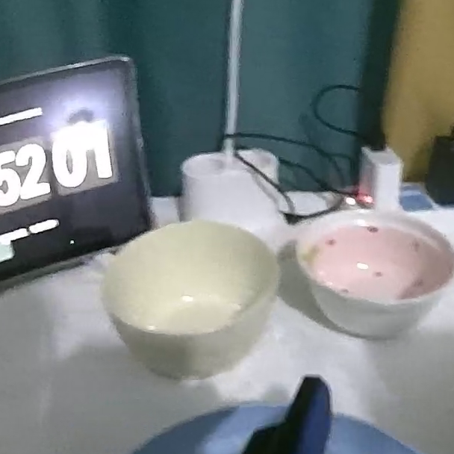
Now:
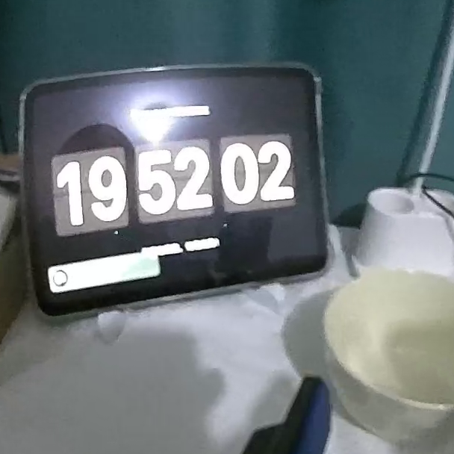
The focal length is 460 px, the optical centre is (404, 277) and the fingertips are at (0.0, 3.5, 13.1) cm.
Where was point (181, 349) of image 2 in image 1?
[30, 318]
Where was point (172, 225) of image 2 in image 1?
[19, 213]
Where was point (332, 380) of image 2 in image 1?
[121, 332]
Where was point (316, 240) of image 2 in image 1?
[138, 210]
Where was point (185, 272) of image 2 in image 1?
[33, 252]
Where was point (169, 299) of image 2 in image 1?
[23, 276]
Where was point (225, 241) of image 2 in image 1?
[62, 221]
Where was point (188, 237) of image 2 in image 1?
[32, 222]
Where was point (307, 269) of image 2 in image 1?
[131, 236]
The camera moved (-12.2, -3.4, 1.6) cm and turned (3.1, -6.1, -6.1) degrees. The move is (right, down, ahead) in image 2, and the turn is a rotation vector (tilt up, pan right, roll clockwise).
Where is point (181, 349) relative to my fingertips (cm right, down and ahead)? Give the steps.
Same point in image 1: (30, 318)
Lens distortion: too large to triangulate
Depth ≈ 29.9 cm
Right of the camera ≈ -16.0 cm
Down from the camera ≈ 5.2 cm
From the fingertips = (right, down, depth) − fingertips = (-16.0, 5.2, 29.9) − (0.0, 3.5, 13.1) = (-16.0, 1.7, 16.8) cm
Would the fingertips close on that exact spot? no
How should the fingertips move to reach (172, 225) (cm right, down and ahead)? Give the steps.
Same point in image 1: (19, 213)
Lens distortion: too large to triangulate
Depth ≈ 31.3 cm
Right of the camera ≈ -17.4 cm
Down from the camera ≈ -3.9 cm
From the fingertips = (right, down, depth) − fingertips = (-17.4, -3.9, 31.3) − (0.0, 3.5, 13.1) = (-17.4, -7.4, 18.2) cm
Would the fingertips close on that exact spot? no
